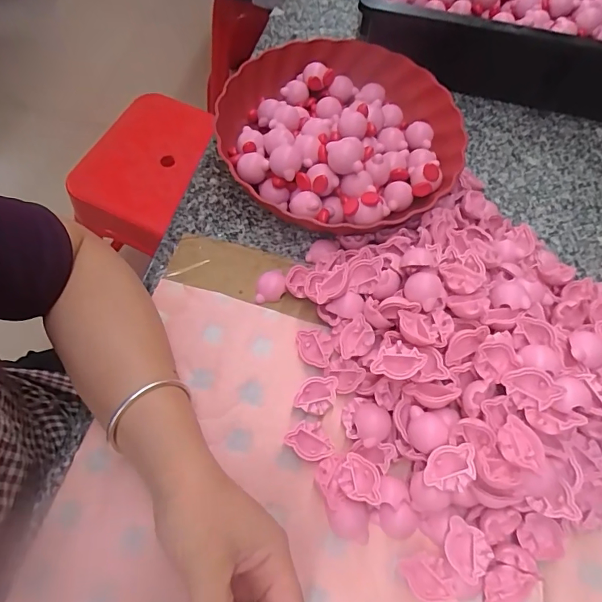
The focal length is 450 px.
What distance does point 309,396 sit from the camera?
356 mm

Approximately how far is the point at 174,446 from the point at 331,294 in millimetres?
171

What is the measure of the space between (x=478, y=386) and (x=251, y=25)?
3.613ft

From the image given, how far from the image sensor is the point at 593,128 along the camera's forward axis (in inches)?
20.54

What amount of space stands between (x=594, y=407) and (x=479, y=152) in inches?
11.63

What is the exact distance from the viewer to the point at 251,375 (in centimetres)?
37.0

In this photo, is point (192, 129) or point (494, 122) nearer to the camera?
point (494, 122)

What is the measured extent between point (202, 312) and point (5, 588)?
23.2cm

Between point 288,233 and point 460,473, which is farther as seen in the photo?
point 288,233

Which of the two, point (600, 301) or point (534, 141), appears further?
point (534, 141)

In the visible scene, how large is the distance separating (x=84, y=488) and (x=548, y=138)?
57.1cm

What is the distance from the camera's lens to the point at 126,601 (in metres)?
0.29

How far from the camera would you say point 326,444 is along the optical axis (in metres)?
0.34

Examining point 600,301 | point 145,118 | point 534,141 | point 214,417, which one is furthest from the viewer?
point 145,118

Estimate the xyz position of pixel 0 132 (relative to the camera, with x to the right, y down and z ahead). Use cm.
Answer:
(-96.8, -54.2, 135.7)

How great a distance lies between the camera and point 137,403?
0.28m

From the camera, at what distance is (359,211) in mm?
390

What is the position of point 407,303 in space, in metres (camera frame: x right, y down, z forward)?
(0.080, 0.002, 0.347)

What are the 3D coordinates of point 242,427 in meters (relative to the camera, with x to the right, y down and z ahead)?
(-0.046, 0.097, 0.345)

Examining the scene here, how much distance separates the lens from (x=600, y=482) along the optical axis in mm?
322

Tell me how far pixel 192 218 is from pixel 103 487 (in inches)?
9.67

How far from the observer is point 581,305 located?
371 millimetres

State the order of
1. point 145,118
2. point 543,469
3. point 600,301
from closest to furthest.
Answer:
point 543,469 < point 600,301 < point 145,118
